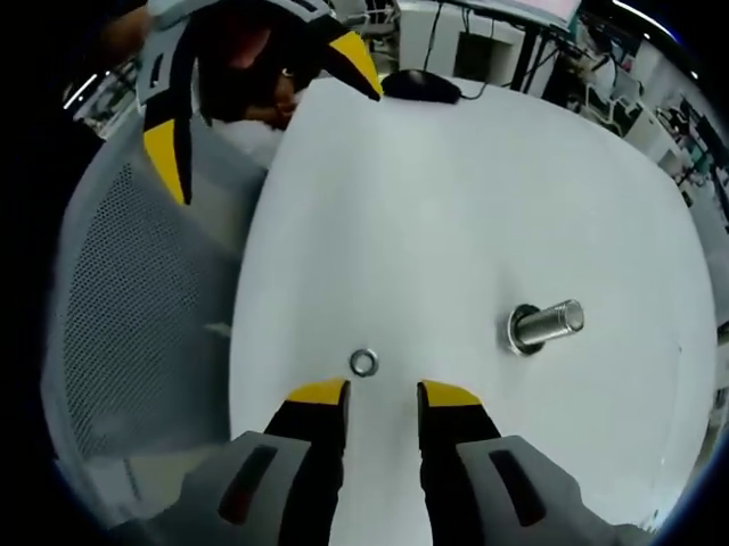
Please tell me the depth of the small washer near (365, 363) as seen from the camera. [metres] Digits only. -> 0.153
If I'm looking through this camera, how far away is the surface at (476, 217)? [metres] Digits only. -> 0.187
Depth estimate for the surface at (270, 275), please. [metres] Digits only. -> 0.179
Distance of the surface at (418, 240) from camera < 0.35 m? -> Yes.
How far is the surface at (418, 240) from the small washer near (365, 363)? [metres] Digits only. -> 0.099
